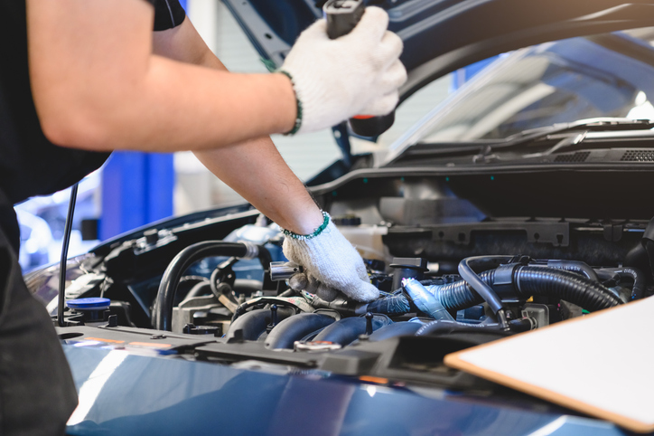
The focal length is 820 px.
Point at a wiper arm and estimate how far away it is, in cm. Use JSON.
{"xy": [571, 127], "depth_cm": 168.5}
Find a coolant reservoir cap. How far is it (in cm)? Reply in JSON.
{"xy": [88, 304], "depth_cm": 133.7}
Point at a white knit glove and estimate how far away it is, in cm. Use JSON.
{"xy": [346, 71], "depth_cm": 99.7}
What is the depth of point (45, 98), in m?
0.908
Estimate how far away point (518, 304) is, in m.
1.269
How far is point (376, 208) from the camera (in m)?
1.844
